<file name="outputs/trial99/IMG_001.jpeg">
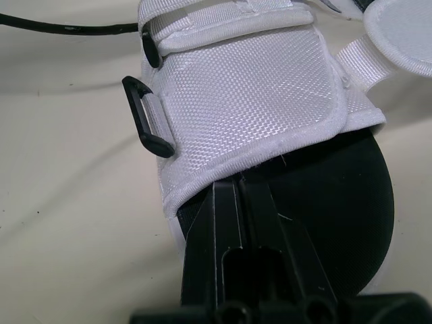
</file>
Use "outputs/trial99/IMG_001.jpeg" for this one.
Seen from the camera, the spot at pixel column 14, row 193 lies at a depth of 0.123 m.
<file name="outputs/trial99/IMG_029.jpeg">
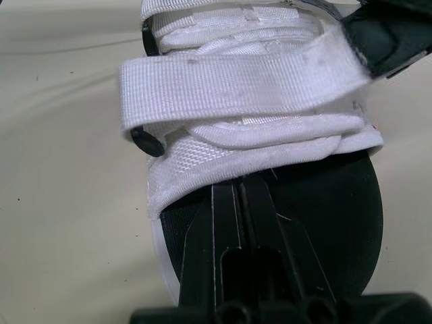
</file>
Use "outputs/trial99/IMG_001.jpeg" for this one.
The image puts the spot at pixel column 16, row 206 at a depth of 0.117 m.
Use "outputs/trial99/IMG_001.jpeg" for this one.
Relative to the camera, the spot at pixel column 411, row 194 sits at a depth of 0.111 m.
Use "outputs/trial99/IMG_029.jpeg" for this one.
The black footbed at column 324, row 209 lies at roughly 0.095 m from the camera.
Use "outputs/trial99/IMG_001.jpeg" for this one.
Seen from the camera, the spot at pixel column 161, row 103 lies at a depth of 0.105 m.
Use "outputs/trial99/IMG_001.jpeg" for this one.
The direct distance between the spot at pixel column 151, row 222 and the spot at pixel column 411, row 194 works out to 0.110 m.
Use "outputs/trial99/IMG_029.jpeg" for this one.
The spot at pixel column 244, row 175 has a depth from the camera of 0.081 m.
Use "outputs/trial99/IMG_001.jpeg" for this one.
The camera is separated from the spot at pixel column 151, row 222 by 0.106 m.
